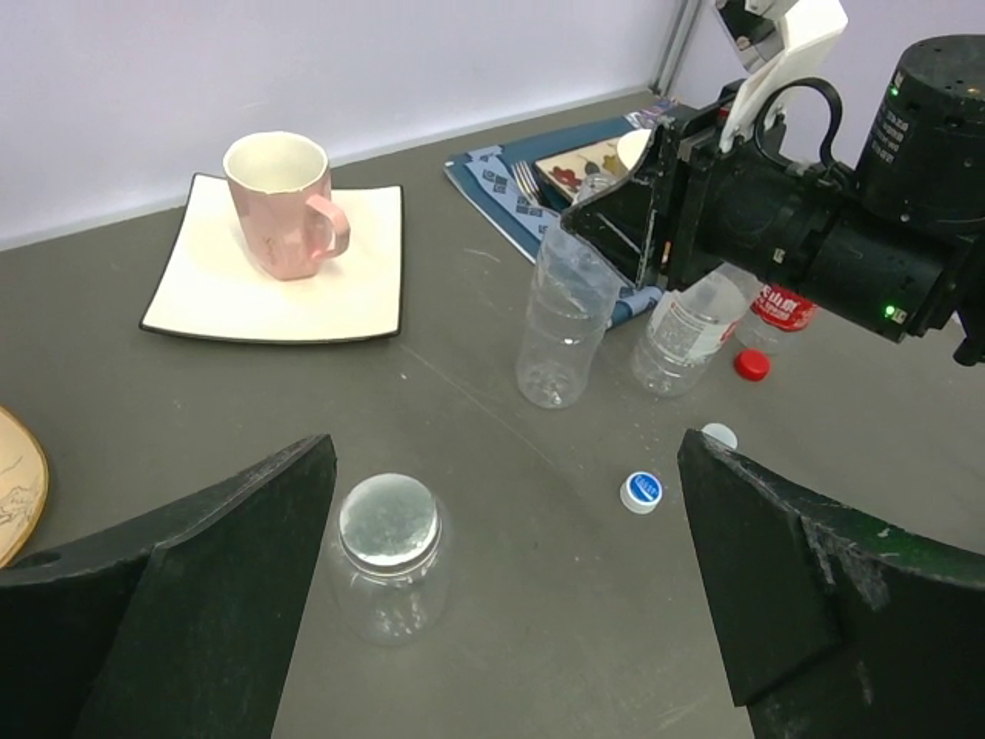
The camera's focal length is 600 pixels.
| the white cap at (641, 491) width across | 3 centimetres |
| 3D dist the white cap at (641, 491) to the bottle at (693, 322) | 14 centimetres |
